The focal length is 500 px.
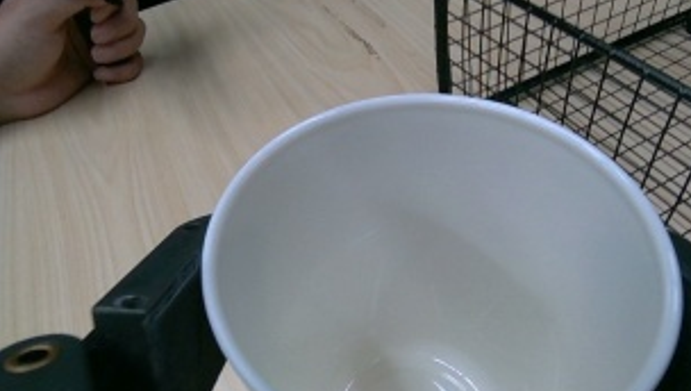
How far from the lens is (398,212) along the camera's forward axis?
0.101 metres

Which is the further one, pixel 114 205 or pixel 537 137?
pixel 114 205

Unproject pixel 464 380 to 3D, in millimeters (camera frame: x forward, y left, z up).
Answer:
(121, -30, -46)

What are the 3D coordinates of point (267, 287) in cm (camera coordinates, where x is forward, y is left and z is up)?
(8.7, 1.4, -1.6)

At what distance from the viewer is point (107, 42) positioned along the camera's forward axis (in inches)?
13.95

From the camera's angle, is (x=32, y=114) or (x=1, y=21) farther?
(x=32, y=114)

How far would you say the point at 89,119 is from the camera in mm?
357

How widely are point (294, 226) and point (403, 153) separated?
25mm

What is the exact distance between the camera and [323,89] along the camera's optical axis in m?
0.338

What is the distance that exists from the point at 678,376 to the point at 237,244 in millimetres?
67

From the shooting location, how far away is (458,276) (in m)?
0.110

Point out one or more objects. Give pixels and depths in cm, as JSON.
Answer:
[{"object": "cup", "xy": [439, 283], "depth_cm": 11.4}]

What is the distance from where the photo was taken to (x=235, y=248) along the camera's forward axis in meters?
0.078

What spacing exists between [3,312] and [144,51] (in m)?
0.236

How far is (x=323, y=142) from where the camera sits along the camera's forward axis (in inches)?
3.49

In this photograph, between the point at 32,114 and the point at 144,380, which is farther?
the point at 32,114

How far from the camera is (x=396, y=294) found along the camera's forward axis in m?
0.117

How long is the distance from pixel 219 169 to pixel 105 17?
0.143m
